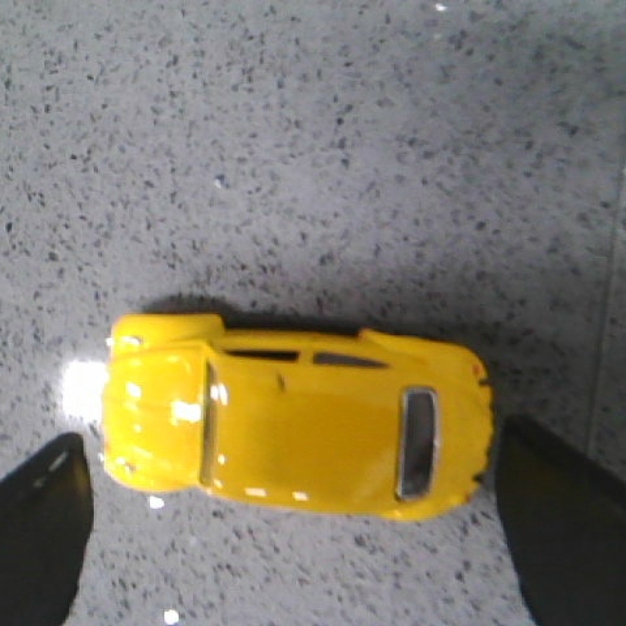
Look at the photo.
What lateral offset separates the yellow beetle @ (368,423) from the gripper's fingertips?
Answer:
Around 0.6 inches to the right.
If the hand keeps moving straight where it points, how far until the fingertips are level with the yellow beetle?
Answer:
1.2 inches in the pointing direction.
